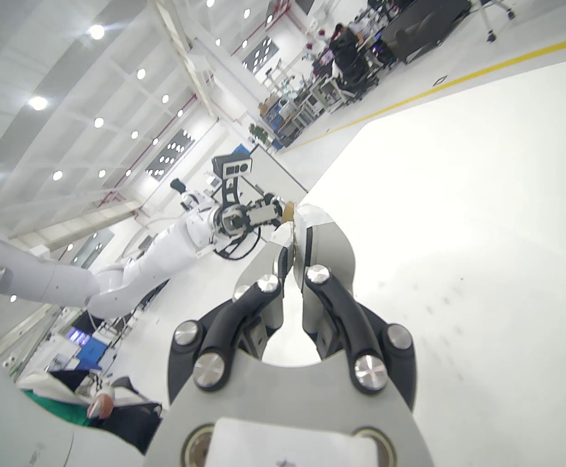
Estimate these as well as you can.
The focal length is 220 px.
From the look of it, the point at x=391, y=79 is 341 centimetres from the camera.
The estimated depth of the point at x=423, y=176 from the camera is 33 centimetres.
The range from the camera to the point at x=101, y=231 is 547 centimetres.
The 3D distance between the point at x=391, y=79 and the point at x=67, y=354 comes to 772 centimetres.
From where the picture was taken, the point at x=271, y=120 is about 554 centimetres away.
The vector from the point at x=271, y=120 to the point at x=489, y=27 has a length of 460 centimetres.
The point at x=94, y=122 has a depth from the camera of 380 centimetres.
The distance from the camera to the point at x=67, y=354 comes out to 389 centimetres.
